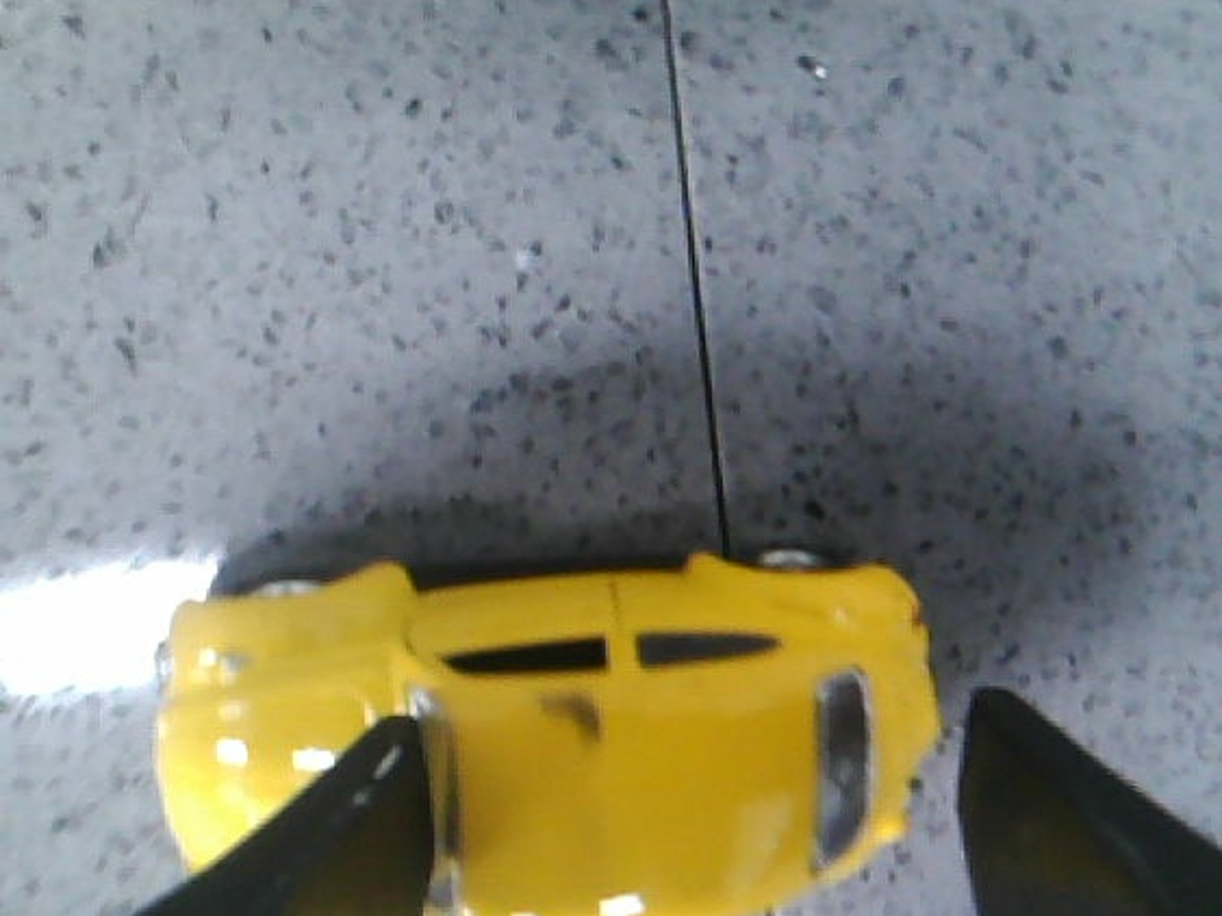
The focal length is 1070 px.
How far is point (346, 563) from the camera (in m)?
0.15
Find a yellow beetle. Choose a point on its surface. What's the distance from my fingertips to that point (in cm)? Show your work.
Where the fingertips would meet: at (715, 787), depth ≈ 11.7 cm
Yellow beetle: at (667, 752), depth ≈ 11.3 cm
Ahead = object depth - fingertip depth = 11.3 - 11.7 = -0.4 cm
Right of the fingertips ≈ -0.5 cm
Down from the fingertips ≈ -0.5 cm
Straight-line distance = √(ahead² + right² + down²) = √((-0.4)² + (-0.5)² + (-0.5)²) = 0.8 cm
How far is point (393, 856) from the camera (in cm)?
9.8
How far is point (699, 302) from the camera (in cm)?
15.2
